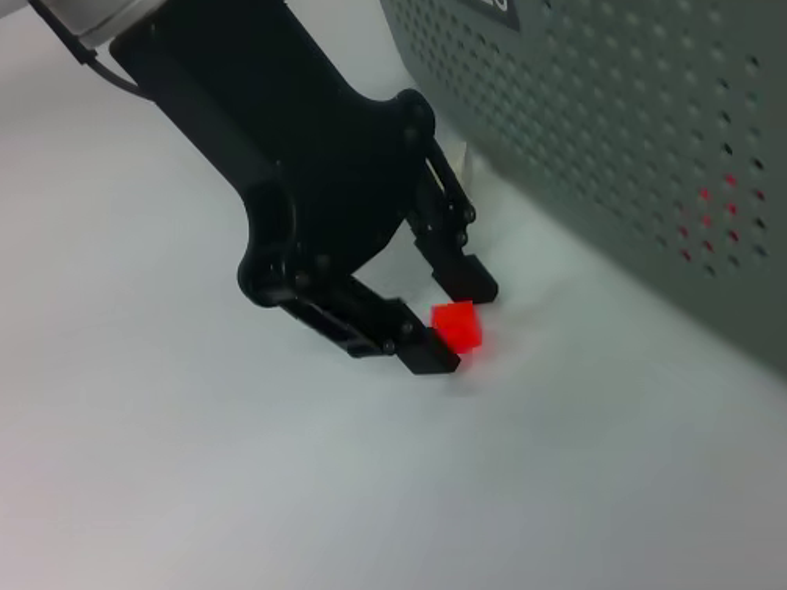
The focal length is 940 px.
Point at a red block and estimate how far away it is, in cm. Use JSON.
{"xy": [457, 326], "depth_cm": 34.1}
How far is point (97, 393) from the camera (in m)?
0.385
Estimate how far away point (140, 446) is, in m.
0.358
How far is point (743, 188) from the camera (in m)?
0.252
